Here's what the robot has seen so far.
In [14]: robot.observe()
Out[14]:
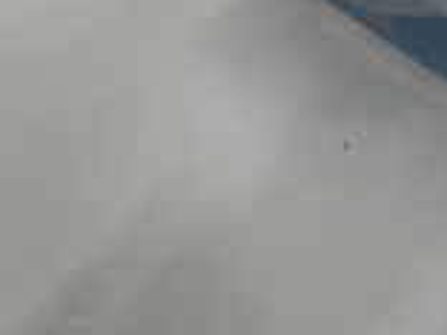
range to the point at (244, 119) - 16.0 cm
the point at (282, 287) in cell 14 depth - 14.2 cm
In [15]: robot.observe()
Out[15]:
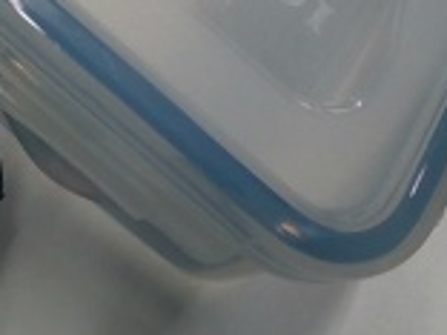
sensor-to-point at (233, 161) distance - 7.3 cm
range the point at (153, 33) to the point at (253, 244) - 2.8 cm
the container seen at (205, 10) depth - 7.7 cm
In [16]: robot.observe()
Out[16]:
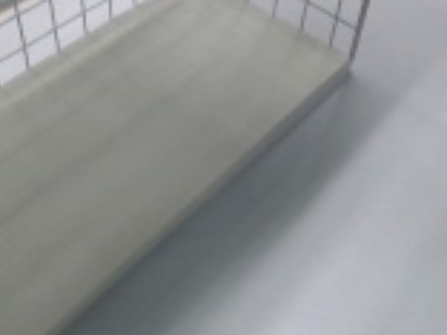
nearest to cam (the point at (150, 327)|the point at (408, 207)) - the point at (150, 327)
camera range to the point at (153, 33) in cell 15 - 7.3 cm
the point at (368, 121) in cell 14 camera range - 16.3 cm
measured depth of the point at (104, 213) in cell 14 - 14.7 cm
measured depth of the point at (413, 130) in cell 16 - 41.9 cm
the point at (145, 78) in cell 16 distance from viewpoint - 41.0 cm
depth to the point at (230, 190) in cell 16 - 37.4 cm
